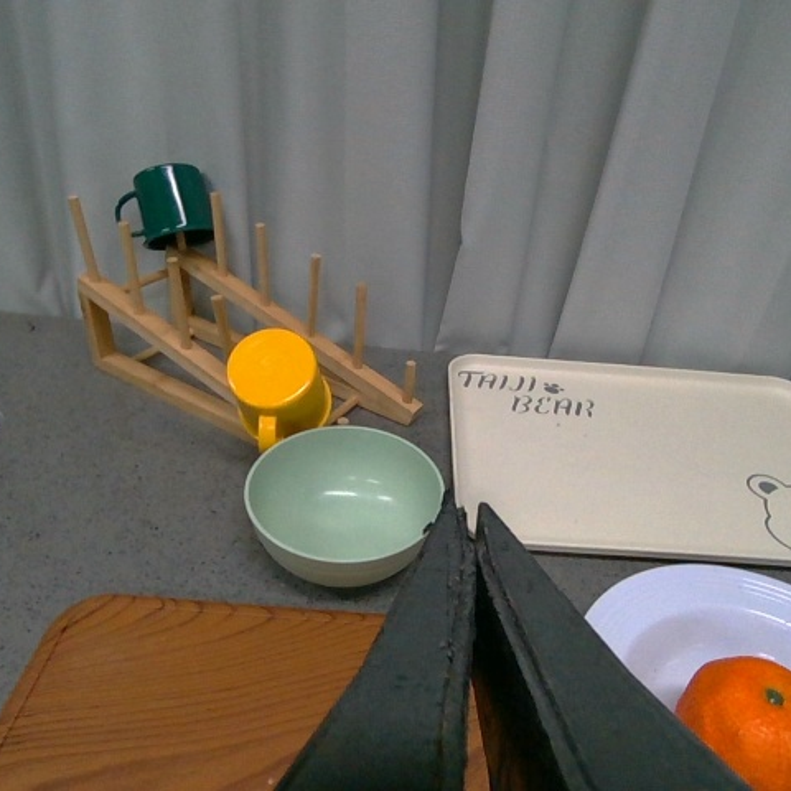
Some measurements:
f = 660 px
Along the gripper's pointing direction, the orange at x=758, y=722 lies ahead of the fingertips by 11.5 centimetres.
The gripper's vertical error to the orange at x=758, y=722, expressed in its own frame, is 22.0 centimetres down.
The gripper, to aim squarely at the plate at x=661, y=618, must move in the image down.
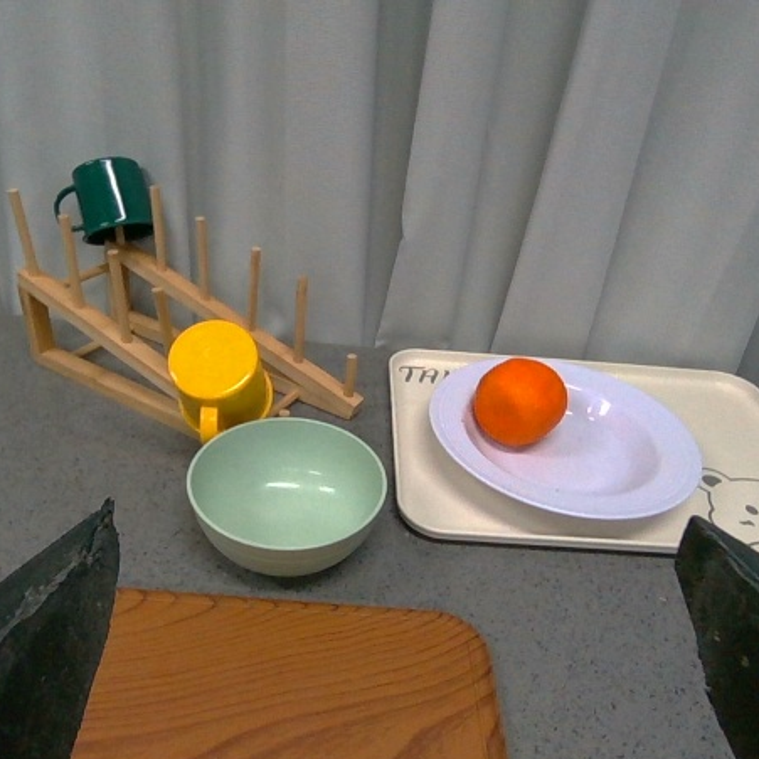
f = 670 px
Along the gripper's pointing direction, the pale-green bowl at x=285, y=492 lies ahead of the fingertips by 34.2 centimetres.
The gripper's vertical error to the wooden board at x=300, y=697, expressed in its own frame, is 25.8 centimetres down.
